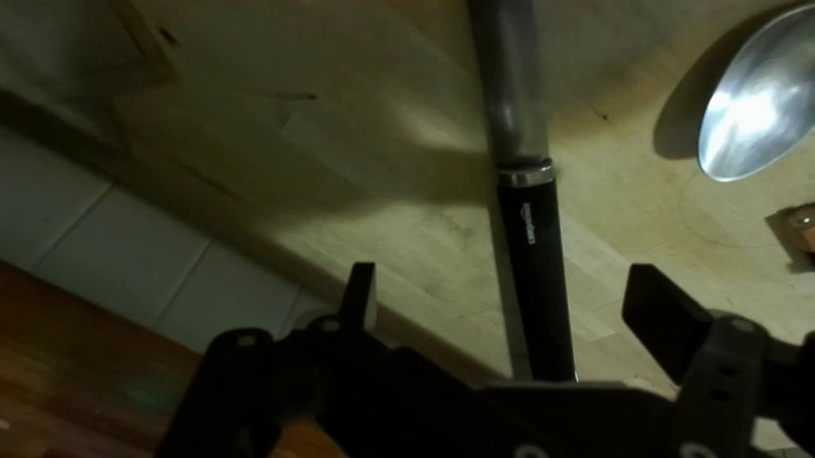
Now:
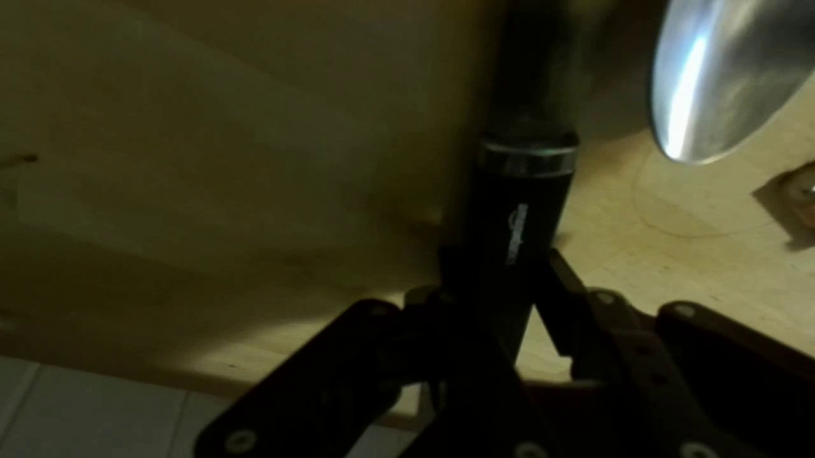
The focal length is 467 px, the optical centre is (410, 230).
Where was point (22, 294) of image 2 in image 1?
[248, 184]
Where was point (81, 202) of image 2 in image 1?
[324, 130]
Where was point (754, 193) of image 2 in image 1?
[766, 218]
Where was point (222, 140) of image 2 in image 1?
[429, 109]
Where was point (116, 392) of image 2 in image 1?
[265, 274]
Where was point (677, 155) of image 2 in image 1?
[709, 173]
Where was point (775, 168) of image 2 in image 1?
[782, 203]
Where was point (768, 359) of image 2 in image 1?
on the gripper
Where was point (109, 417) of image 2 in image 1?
[257, 289]
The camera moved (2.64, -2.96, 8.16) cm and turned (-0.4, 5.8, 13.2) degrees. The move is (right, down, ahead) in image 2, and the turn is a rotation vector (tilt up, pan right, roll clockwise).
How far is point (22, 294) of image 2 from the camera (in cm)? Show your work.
Match in image 1: (248, 184)
Lens distortion: small
Corrected for the turn = (248, 184) rotated by (0.4, -5.8, -13.2) degrees = (186, 224)
Disparity in x = 186 - 22 = 164 px
Pixels from centre = 186 - 410 = -224 px
Depth = (focal length * move right - pixels from centre * move ahead) / disparity = (467 * 2.64 - (-224) * 8.16) / 164 = (1232.88 - (-1827.84)) / 164 = 3060.72 / 164 = 18.7 cm
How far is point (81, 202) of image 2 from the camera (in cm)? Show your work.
Match in image 1: (324, 130)
Lens distortion: small
Corrected for the turn = (324, 130) rotated by (0.4, -5.8, -13.2) degrees = (252, 152)
Disparity in x = 252 - 81 = 171 px
Pixels from centre = 252 - 410 = -158 px
Depth = (focal length * move right - pixels from centre * move ahead) / disparity = (467 * 2.64 - (-158) * 8.16) / 171 = (1232.88 - (-1289.28)) / 171 = 2522.16 / 171 = 14.7 cm
